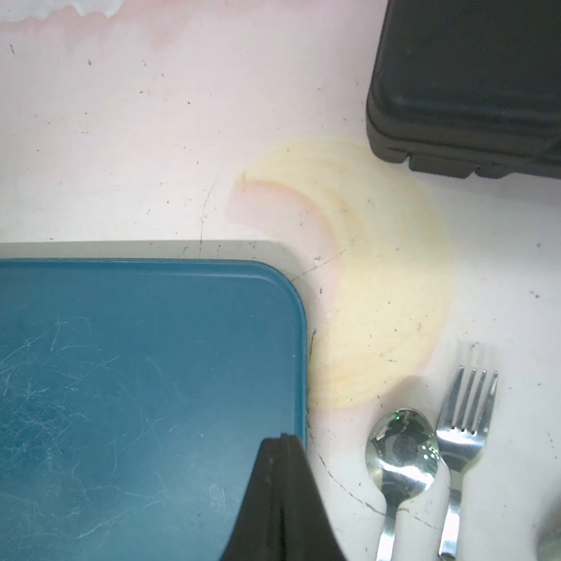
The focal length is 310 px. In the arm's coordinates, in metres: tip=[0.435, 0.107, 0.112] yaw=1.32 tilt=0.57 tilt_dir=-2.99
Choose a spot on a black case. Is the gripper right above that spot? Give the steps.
Black case: at (485, 75)
Spot straight below the gripper: (317, 377)
Offset right in the image ≈ 0.068 m
Offset up in the image ≈ 0.118 m
Image right, in the arm's axes = (cos(yaw), sin(yaw)) = (cos(1.32), sin(1.32)) = (0.248, 0.969)
Image up, in the arm's axes = (-sin(yaw), cos(yaw)) = (-0.969, 0.248)
Move = offset right × image right + offset up × image up = 0.068 × (0.248, 0.969) + 0.118 × (-0.969, 0.248) = (-0.097, 0.095) m
Goal = tip + move = (0.435, 0.107) + (-0.097, 0.095) = (0.338, 0.202) m
Length of the move = √((-0.097)² + 0.095²) = 0.136 m
Lined up (within 0.02 m)? 0.136 ≥ 0.02, so no
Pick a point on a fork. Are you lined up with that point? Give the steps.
Fork: at (463, 427)
Spot straight below the gripper: (317, 377)
Offset right in the image ≈ 0.077 m
Offset up in the image ≈ -0.018 m
Image right, in the arm's axes = (cos(yaw), sin(yaw)) = (cos(1.32), sin(1.32)) = (0.248, 0.969)
Image up, in the arm's axes = (-sin(yaw), cos(yaw)) = (-0.969, 0.248)
Move = offset right × image right + offset up × image up = 0.077 × (0.248, 0.969) + (-0.018) × (-0.969, 0.248) = (0.037, 0.070) m
Goal = tip + move = (0.435, 0.107) + (0.037, 0.070) = (0.472, 0.177) m
Length of the move = √(0.037² + 0.070²) = 0.079 m
Lined up (within 0.02 m)? 0.079 ≥ 0.02, so no
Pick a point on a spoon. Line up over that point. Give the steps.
Spoon: at (401, 447)
Spot straight below the gripper: (317, 377)
Offset right in the image ≈ 0.045 m
Offset up in the image ≈ -0.025 m
Image right, in the arm's axes = (cos(yaw), sin(yaw)) = (cos(1.32), sin(1.32)) = (0.248, 0.969)
Image up, in the arm's axes = (-sin(yaw), cos(yaw)) = (-0.969, 0.248)
Move = offset right × image right + offset up × image up = 0.045 × (0.248, 0.969) + (-0.025) × (-0.969, 0.248) = (0.035, 0.037) m
Goal = tip + move = (0.435, 0.107) + (0.035, 0.037) = (0.470, 0.144) m
Length of the move = √(0.035² + 0.037²) = 0.051 m
Lined up before the move (within 0.02 m)? 0.051 ≥ 0.02, so no
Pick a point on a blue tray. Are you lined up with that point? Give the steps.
Blue tray: at (118, 377)
Spot straight below the gripper: (317, 377)
Offset right in the image ≈ -0.138 m
Offset up in the image ≈ -0.010 m
Image right, in the arm's axes = (cos(yaw), sin(yaw)) = (cos(1.32), sin(1.32)) = (0.248, 0.969)
Image up, in the arm's axes = (-sin(yaw), cos(yaw)) = (-0.969, 0.248)
Move = offset right × image right + offset up × image up = -0.138 × (0.248, 0.969) + (-0.010) × (-0.969, 0.248) = (-0.025, -0.136) m
Goal = tip + move = (0.435, 0.107) + (-0.025, -0.136) = (0.410, -0.029) m
Length of the move = √((-0.025)² + (-0.136)²) = 0.138 m
Lined up (within 0.02 m)? 0.138 ≥ 0.02, so no
